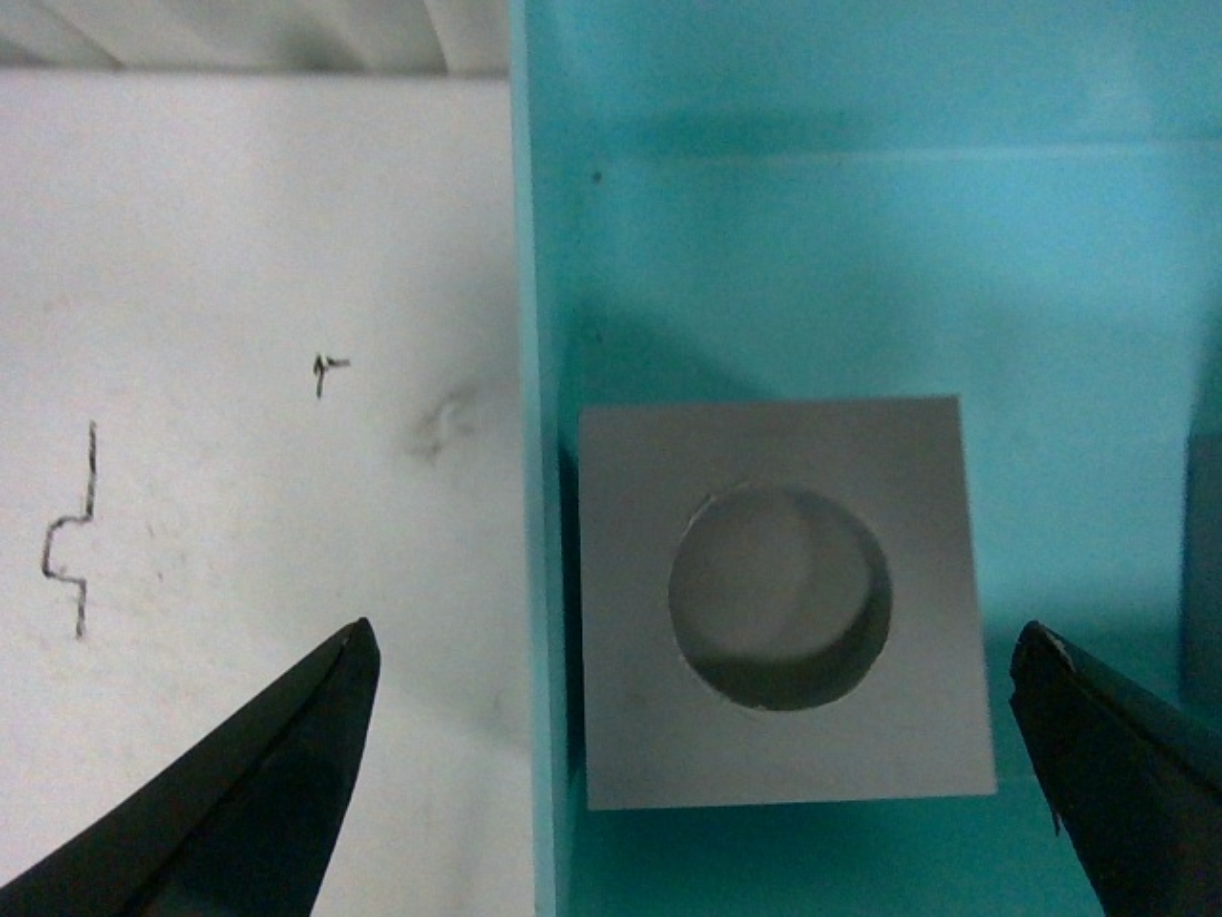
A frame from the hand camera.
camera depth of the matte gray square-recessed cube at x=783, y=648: 175 millimetres
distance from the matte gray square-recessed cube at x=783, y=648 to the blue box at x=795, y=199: 163 millimetres
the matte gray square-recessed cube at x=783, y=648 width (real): 87 millimetres
